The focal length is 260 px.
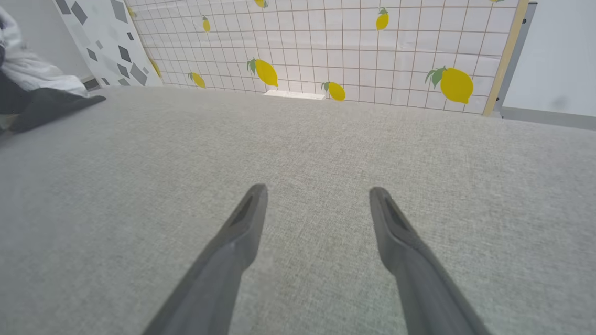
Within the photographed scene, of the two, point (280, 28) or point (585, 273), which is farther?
point (280, 28)

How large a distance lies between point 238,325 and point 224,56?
0.926 m

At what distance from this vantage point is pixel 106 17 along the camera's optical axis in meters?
1.014

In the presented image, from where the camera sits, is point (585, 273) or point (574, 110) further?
point (574, 110)

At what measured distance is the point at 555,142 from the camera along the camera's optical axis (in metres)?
0.179

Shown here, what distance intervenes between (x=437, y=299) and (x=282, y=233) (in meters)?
0.089

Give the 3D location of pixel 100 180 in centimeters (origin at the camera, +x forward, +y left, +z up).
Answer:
(20.5, 15.6, -1.0)

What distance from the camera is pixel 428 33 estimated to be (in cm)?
57.6

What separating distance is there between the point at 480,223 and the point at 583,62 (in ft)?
2.683

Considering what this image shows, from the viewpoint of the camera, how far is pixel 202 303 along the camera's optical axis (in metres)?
0.062

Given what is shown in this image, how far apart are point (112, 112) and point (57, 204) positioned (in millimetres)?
189

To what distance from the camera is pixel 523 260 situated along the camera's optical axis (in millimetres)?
112

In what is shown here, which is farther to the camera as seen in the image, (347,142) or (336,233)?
(347,142)

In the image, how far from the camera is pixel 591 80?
59.3cm

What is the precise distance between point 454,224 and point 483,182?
0.044 m

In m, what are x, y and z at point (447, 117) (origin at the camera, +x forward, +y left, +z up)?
(0.225, -0.134, 0.045)

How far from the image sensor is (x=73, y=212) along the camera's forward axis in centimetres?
17.7

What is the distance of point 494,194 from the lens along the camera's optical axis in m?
0.144

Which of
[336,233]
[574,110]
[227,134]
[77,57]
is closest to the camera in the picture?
[336,233]

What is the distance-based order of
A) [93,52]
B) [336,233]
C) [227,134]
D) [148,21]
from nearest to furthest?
[336,233], [227,134], [148,21], [93,52]

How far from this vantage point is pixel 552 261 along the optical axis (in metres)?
0.110

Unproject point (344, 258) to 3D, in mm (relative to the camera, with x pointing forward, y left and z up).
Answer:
(123, -22, -44)

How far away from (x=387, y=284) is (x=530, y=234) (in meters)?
0.080
